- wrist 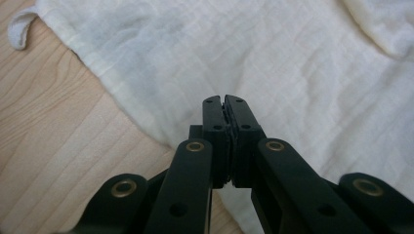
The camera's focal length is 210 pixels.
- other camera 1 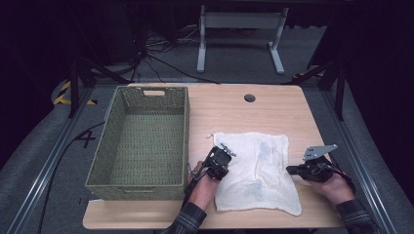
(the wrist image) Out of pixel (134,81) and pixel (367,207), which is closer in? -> Pixel (367,207).
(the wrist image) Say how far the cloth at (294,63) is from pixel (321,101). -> 2.7 cm.
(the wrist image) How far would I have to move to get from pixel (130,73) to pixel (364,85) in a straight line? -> 14.0 cm.
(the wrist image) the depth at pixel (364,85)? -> 12.4 cm.
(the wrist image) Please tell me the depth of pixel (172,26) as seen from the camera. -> 13.6 cm.
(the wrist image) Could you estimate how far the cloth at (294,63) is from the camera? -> 12.8 cm.
